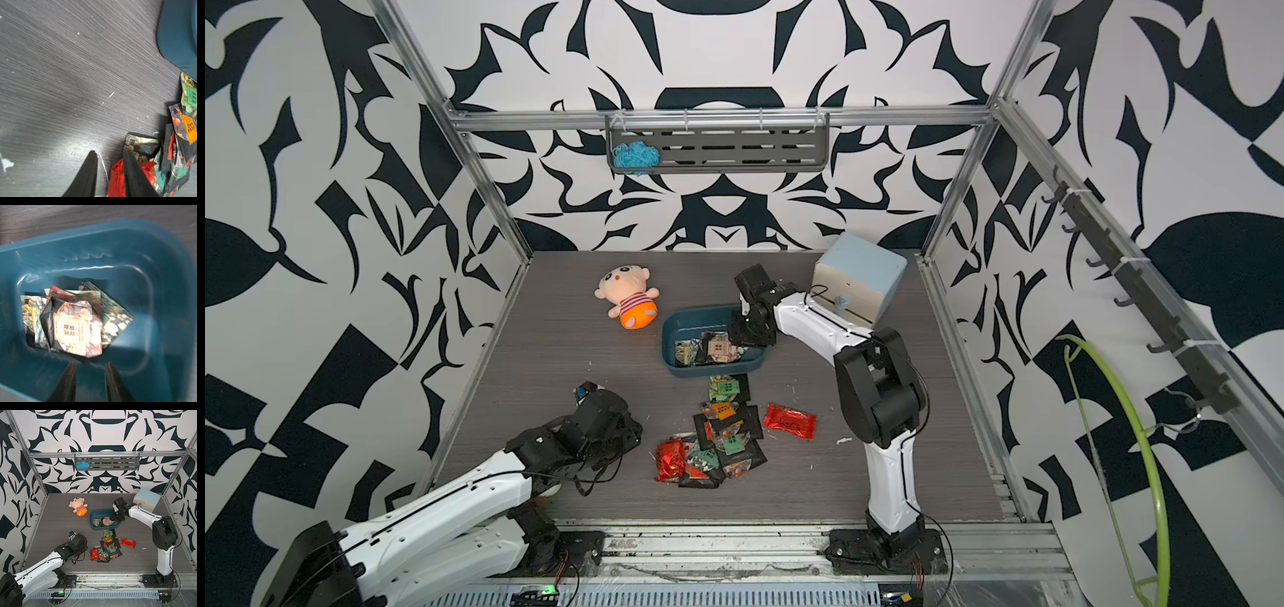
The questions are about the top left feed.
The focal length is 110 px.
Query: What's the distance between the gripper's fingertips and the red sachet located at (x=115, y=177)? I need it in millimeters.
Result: I estimate 65 millimeters.
